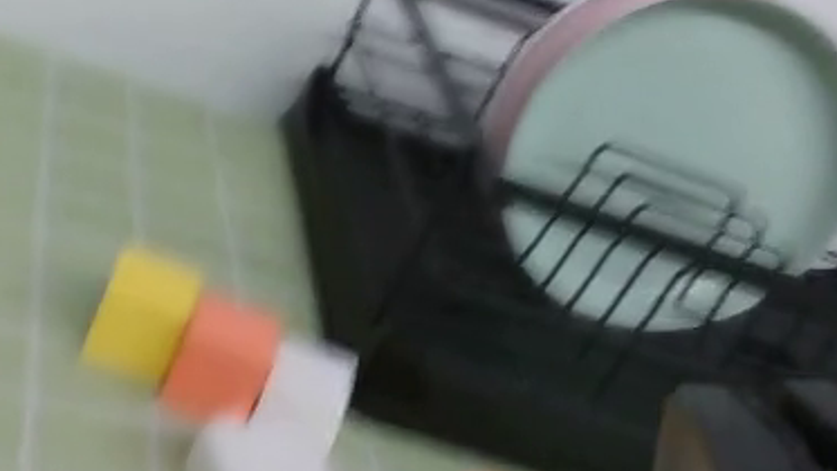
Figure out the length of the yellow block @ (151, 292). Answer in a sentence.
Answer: Along its longest axis, the yellow block @ (151, 292) measures 5.0 cm.
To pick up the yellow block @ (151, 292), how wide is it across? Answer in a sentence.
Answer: The true width of the yellow block @ (151, 292) is 3.4 cm.
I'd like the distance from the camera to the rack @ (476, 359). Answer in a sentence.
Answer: The rack @ (476, 359) is at a depth of 63.5 cm.
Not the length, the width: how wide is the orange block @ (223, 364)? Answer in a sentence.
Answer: The real-world width of the orange block @ (223, 364) is close to 3.5 cm.
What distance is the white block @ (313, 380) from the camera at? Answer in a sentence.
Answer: The depth of the white block @ (313, 380) is 53.8 cm.
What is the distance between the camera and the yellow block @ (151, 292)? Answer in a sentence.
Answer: The camera sees the yellow block @ (151, 292) at a depth of 53.4 cm.
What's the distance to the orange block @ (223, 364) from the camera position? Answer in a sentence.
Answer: From the viewpoint of this photo, the orange block @ (223, 364) is 52.5 cm away.
